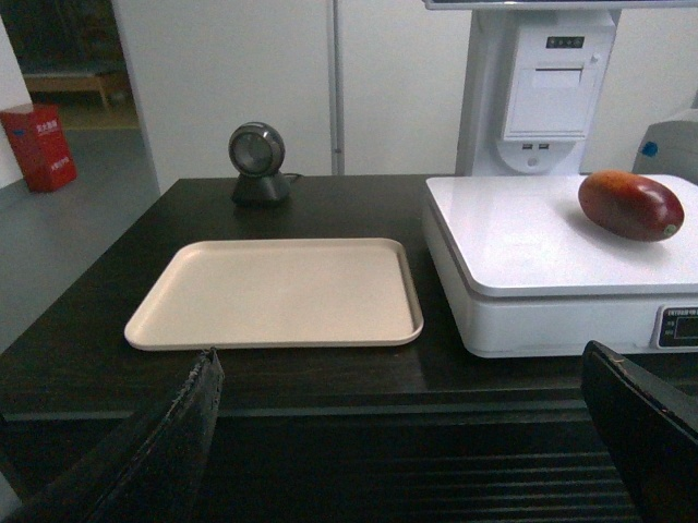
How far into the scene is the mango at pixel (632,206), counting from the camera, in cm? approx. 40.4 centimetres
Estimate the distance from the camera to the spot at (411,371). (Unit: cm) approx. 40.2 centimetres
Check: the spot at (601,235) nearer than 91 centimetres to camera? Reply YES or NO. YES
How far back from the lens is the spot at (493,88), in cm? approx. 60.8 centimetres
